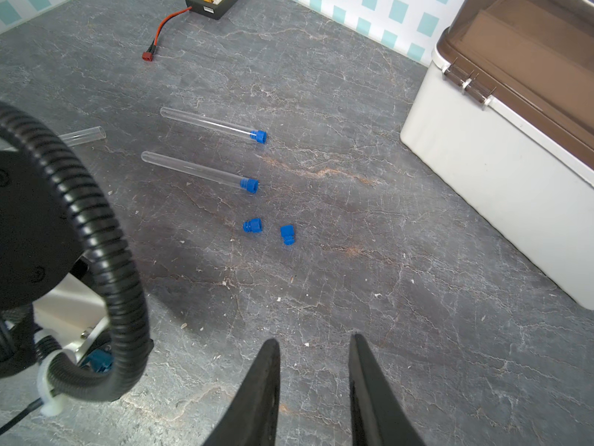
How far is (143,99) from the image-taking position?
398 mm

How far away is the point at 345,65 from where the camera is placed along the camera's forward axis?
446 millimetres

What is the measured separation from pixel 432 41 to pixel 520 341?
1.616 feet

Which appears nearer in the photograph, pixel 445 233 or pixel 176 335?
pixel 176 335

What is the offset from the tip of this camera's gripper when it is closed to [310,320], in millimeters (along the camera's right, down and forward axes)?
(9, 52, 181)

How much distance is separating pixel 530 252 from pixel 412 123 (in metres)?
0.215

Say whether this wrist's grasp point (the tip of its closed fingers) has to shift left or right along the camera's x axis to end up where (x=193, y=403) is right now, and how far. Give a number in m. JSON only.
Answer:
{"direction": "left", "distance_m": 0.103}

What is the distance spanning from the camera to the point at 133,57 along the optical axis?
0.436m

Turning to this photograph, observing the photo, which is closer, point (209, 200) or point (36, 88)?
point (209, 200)

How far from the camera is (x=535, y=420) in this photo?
0.244 metres

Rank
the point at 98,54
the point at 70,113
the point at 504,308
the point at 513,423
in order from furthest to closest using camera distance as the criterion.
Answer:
the point at 98,54, the point at 70,113, the point at 504,308, the point at 513,423

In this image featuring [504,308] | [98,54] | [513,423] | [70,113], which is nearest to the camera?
[513,423]

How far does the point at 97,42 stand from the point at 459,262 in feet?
2.189

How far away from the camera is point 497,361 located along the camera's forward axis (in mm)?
264

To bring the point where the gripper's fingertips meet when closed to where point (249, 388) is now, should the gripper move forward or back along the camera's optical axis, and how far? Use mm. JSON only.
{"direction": "back", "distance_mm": 22}

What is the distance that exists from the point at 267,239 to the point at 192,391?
0.160 metres

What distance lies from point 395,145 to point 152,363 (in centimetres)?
40.1

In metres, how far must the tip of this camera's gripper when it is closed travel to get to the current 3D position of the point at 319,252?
0.213

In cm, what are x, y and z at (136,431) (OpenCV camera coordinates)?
(-14.5, 17.6, 24.0)

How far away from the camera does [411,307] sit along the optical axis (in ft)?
0.933

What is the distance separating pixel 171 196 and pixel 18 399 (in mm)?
222

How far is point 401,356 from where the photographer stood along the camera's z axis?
265 mm

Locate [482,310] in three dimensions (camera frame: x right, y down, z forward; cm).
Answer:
(22.0, 9.6, 28.3)

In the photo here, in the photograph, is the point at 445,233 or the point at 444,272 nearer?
the point at 444,272

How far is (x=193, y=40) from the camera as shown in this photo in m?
0.459

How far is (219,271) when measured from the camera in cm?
29.7

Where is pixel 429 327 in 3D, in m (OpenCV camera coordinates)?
(0.151, 0.109, 0.276)
